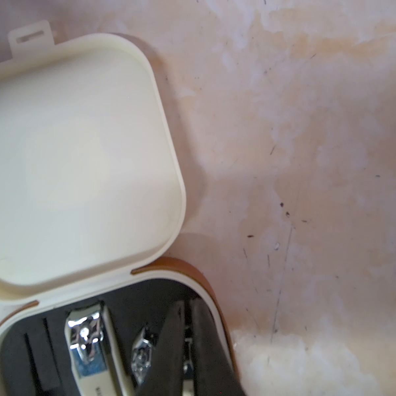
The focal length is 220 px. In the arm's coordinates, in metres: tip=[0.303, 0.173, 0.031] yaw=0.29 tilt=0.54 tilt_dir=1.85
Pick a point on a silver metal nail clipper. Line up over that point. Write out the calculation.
Silver metal nail clipper: at (87, 339)
Going straight down, the gripper lands at: (185, 310)
Error right in the image ≈ -0.046 m
Error up in the image ≈ -0.011 m
Image right, in the arm's axes = (cos(yaw), sin(yaw)) = (cos(0.29), sin(0.29)) = (0.958, 0.286)
Image up, in the arm's axes = (-sin(yaw), cos(yaw)) = (-0.286, 0.958)
Move = error right × image right + error up × image up = -0.046 × (0.958, 0.286) + (-0.011) × (-0.286, 0.958) = (-0.041, -0.024) m
New position = tip + move = (0.303, 0.173) + (-0.041, -0.024) = (0.262, 0.149) m
Distance to move = √((-0.041)² + (-0.024)²) = 0.048 m
Lined up to begin with (within 0.02 m)? 0.048 ≥ 0.02, so no
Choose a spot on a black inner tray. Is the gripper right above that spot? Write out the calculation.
Black inner tray: at (15, 350)
Going straight down, the gripper lands at: (185, 310)
Error right in the image ≈ -0.084 m
Error up in the image ≈ -0.019 m
Image right, in the arm's axes = (cos(yaw), sin(yaw)) = (cos(0.29), sin(0.29)) = (0.958, 0.286)
Image up, in the arm's axes = (-sin(yaw), cos(yaw)) = (-0.286, 0.958)
Move = error right × image right + error up × image up = -0.084 × (0.958, 0.286) + (-0.019) × (-0.286, 0.958) = (-0.075, -0.042) m
New position = tip + move = (0.303, 0.173) + (-0.075, -0.042) = (0.228, 0.131) m
Distance to move = √((-0.075)² + (-0.042)²) = 0.086 m
Lined up (within 0.02 m)? 0.086 ≥ 0.02, so no
